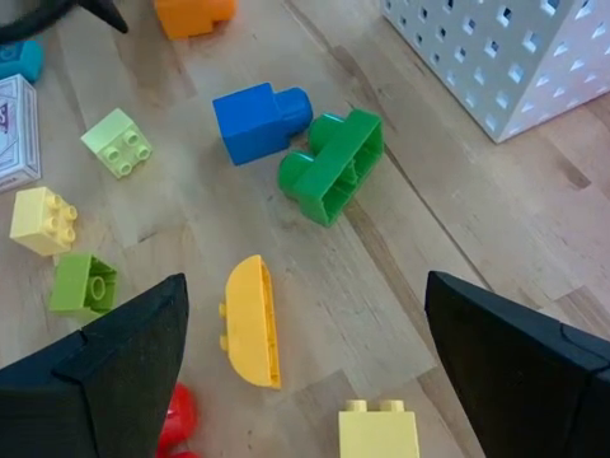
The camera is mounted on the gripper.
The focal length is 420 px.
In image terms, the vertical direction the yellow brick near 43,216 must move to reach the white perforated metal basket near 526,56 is up.
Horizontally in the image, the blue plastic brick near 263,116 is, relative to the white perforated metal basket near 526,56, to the left.
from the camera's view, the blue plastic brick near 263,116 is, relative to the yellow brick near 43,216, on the right.
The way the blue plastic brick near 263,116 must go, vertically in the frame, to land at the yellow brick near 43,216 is down.
